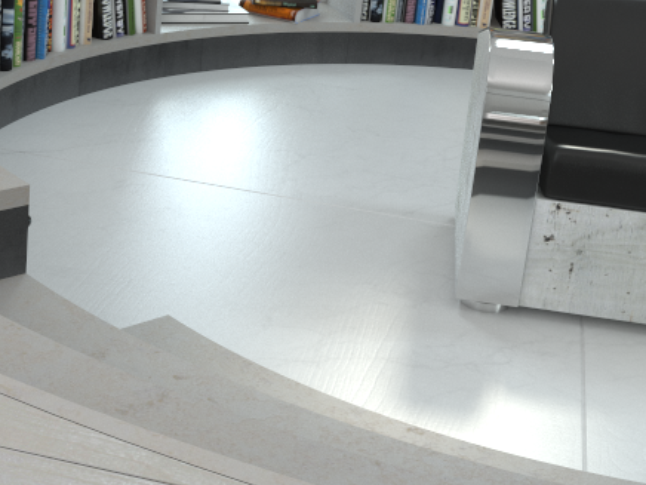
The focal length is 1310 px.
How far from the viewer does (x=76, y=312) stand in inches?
89.4

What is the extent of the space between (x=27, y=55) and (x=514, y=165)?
186 centimetres

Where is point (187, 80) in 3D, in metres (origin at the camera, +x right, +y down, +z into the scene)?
(-0.50, -0.60, 4.84)

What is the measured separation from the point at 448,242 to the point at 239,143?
0.90 meters

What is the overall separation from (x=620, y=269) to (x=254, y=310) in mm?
873

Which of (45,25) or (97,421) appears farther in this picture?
(45,25)

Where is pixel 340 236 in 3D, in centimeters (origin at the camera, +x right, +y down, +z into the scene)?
(5, -2, 362)

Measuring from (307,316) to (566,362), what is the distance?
602 millimetres

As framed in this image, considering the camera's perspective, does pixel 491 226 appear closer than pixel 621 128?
Yes

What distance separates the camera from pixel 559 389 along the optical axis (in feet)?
9.75

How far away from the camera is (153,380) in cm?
209

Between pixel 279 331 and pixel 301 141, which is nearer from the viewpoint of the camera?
pixel 279 331

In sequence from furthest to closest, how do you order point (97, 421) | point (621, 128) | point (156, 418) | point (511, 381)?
1. point (621, 128)
2. point (511, 381)
3. point (156, 418)
4. point (97, 421)

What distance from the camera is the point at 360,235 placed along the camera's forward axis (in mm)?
3652

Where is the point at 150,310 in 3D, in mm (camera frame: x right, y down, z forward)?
(-404, 159, 3083)

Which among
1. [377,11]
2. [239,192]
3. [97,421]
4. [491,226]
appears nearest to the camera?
[97,421]

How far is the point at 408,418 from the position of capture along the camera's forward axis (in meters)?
2.77

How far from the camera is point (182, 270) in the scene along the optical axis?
3.30m

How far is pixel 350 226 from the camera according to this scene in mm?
3702

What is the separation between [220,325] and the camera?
305 centimetres

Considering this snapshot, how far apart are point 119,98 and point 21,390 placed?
3.30 meters

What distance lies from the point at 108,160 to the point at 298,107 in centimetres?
94

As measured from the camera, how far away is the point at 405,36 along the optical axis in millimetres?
5322
